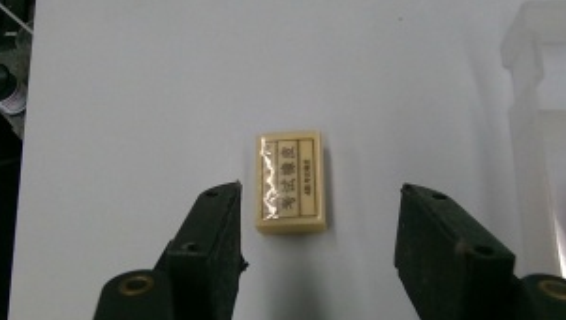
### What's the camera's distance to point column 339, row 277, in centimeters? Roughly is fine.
13 cm

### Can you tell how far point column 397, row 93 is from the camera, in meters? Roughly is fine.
0.16 m

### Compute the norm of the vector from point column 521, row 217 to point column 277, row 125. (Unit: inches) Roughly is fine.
4 in

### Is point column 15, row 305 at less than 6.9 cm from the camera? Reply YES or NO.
NO

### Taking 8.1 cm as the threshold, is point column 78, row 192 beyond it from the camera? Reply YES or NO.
YES

